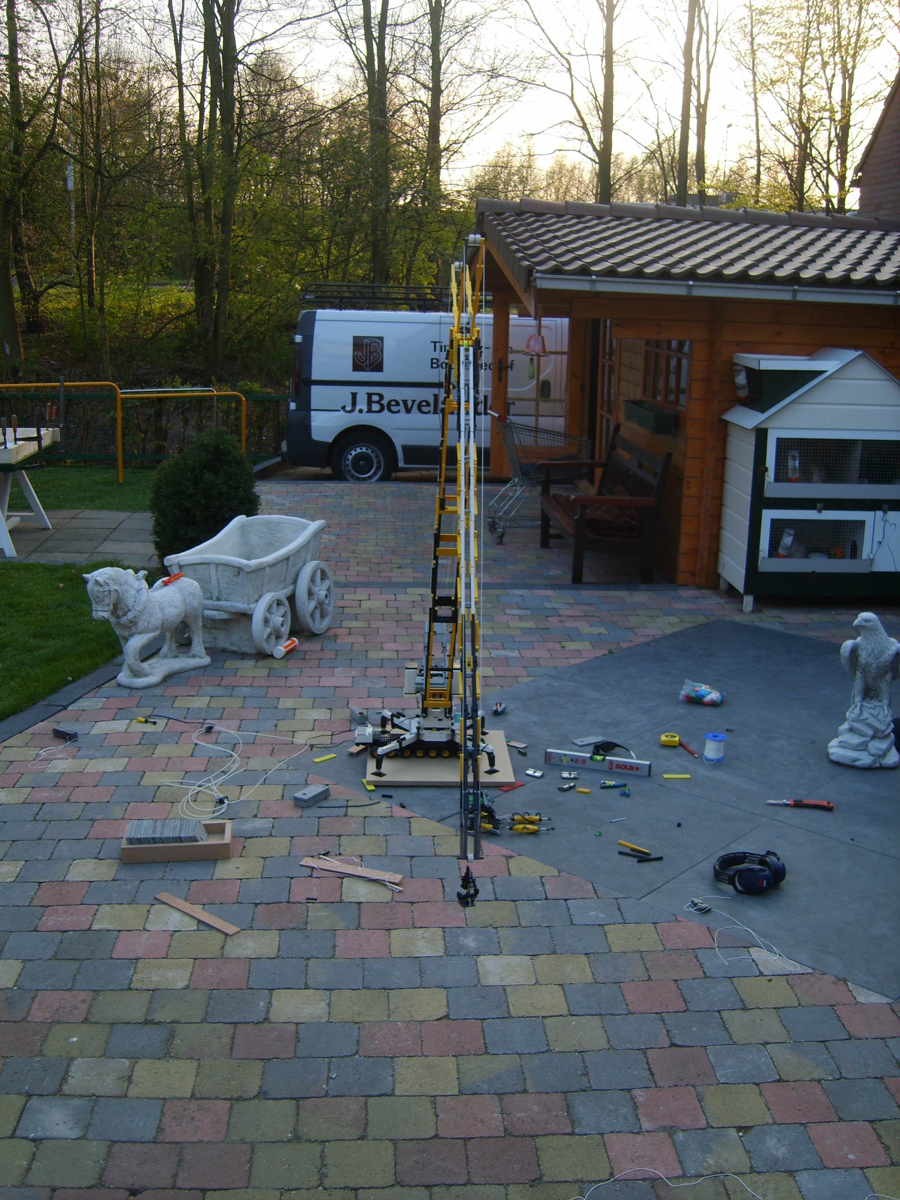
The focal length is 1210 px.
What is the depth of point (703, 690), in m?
5.39
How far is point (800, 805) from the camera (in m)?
4.22
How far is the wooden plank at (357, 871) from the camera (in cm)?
370.5
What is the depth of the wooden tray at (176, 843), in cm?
384.4
